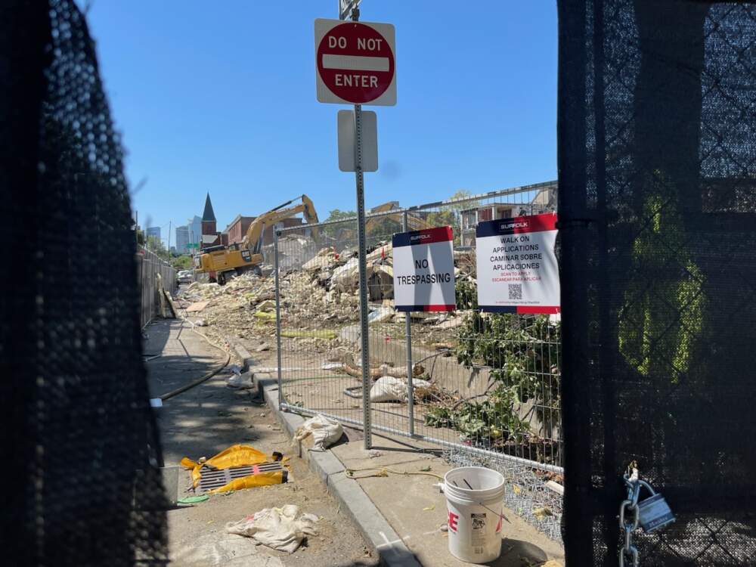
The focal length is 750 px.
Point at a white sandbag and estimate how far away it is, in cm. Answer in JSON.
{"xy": [277, 527], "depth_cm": 451.7}
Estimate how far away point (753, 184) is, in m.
2.758
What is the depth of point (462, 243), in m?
5.055
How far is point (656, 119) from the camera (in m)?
2.748
